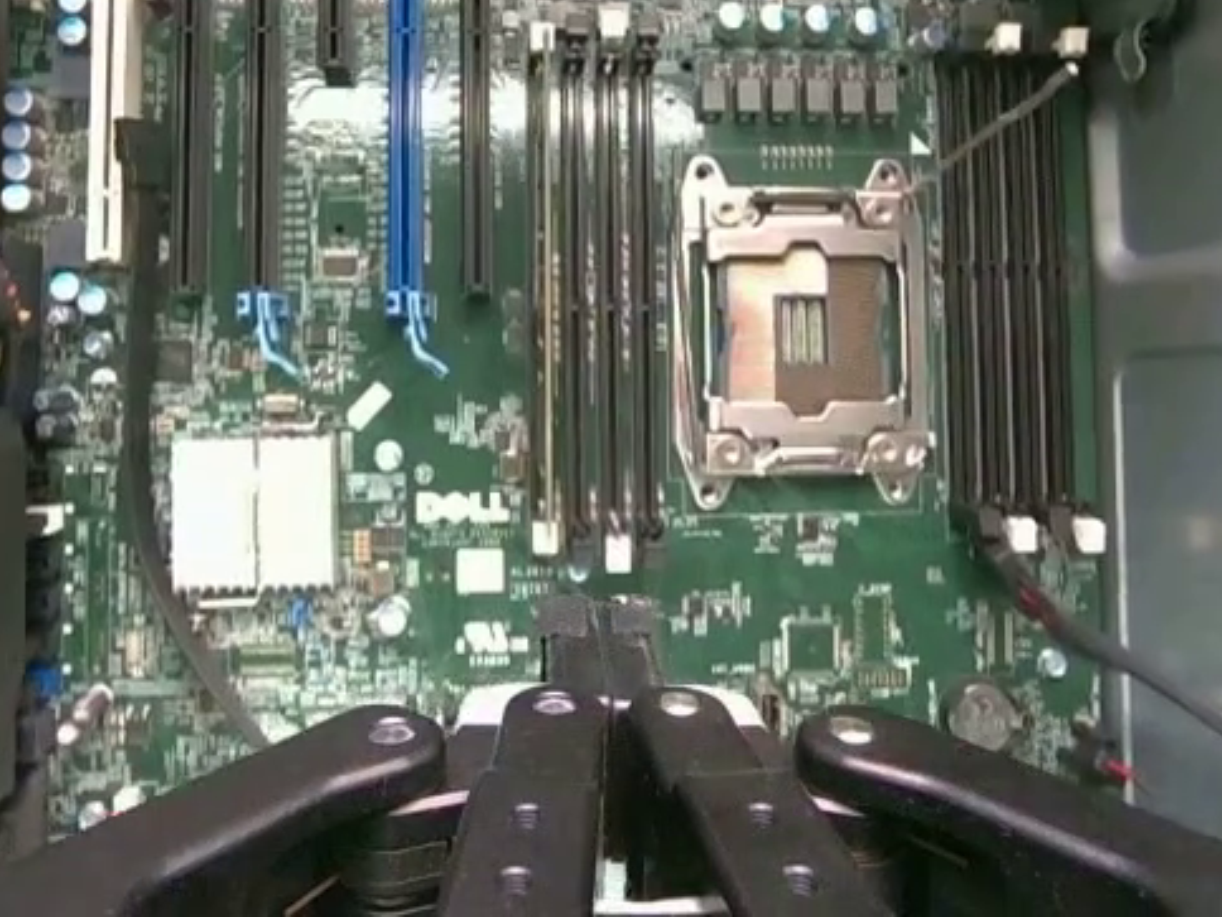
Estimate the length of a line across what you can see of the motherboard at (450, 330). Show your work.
True span ≈ 30.9 cm
Edge pixels: (40, 355), (1086, 292)
Span in pixels = √((1086 - 40)² + (355 - 292)²) = 1048 px
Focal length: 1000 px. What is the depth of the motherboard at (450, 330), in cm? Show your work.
Distance = focal length · true span / span in pixels = 1000 · 30.9 / 1048 = 29.5 cm
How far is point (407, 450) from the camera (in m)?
0.285
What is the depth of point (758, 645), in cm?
28.8
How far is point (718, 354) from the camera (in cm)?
29.0
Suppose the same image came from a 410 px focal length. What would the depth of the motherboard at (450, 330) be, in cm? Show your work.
Distance = focal length · true span / span in pixels = 410 · 30.9 / 1048 = 12.1 cm
